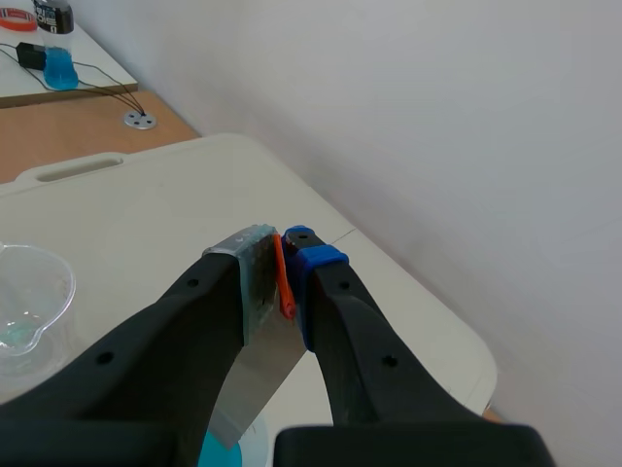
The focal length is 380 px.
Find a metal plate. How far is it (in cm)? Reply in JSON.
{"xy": [141, 122], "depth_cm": 93.3}
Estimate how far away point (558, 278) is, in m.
0.572
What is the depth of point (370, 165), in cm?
69.8
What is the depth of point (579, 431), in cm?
64.9
